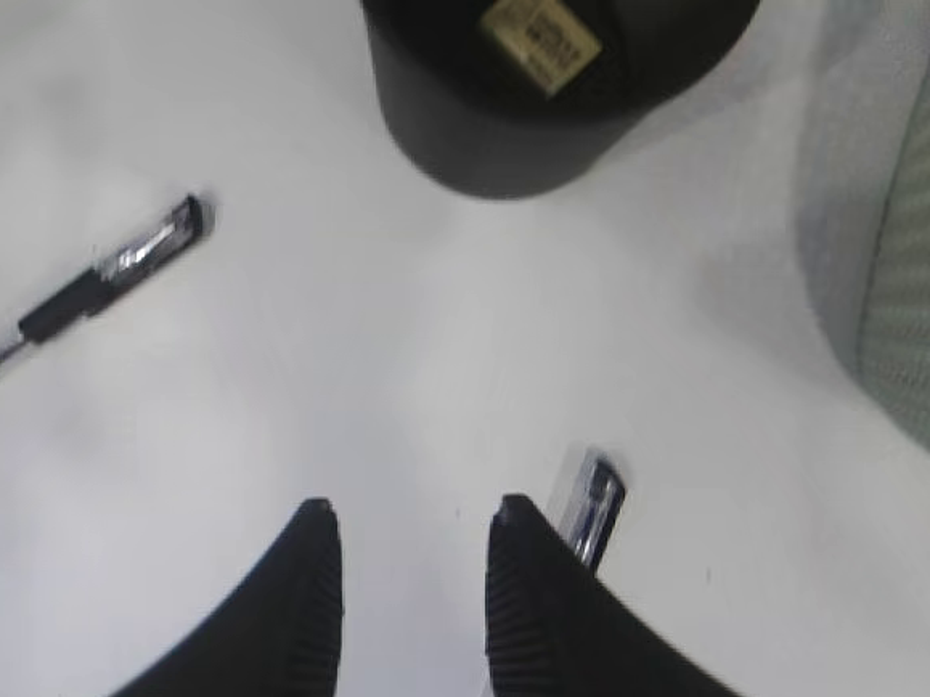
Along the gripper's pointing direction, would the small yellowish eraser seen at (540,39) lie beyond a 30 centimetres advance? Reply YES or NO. NO
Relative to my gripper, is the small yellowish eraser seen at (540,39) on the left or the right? right
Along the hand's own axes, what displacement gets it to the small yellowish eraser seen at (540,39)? 4.1 centimetres to the right, 6.2 centimetres up, 15.1 centimetres forward
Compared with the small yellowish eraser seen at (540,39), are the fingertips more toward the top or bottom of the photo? bottom
